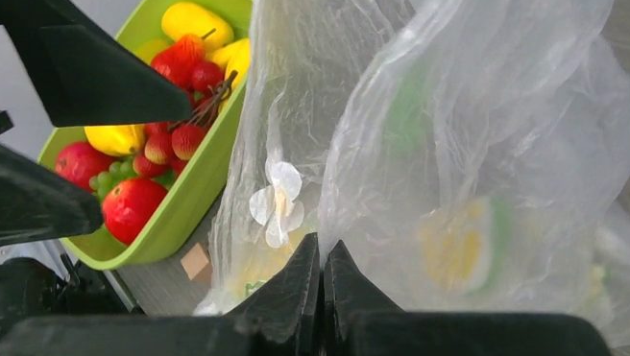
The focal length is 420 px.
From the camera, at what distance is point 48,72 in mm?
202

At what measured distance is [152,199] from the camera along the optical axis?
1.553 feet

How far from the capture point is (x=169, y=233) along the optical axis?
1.489 ft

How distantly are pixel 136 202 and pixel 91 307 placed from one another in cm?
14.5

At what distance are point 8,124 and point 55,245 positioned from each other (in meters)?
0.47

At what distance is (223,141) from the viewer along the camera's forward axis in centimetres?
44.9

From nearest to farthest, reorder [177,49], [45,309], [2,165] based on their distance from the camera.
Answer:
[2,165]
[45,309]
[177,49]

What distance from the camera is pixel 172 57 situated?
51.1 centimetres

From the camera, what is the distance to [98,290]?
52.5 cm

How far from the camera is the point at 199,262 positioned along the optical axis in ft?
1.45

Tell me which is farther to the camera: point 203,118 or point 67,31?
point 203,118

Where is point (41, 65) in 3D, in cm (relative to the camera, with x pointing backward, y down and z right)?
(-20.1, -5.3, -12.8)

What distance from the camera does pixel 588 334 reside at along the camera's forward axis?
3.2 centimetres

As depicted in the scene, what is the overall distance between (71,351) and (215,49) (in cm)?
56.1

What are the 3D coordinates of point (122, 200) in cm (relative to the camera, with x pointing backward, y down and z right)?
(-46.7, 2.5, -21.4)

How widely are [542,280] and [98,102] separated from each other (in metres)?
0.27

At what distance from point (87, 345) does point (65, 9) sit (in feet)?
0.67

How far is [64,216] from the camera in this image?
127 mm

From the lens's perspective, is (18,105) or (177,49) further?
(18,105)

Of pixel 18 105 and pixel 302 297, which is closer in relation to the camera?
pixel 302 297

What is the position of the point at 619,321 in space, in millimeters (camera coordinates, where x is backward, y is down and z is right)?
(-254, 93, 197)

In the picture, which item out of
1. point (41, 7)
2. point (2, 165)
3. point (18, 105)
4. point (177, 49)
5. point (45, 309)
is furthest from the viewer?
point (18, 105)

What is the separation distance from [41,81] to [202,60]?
0.32m
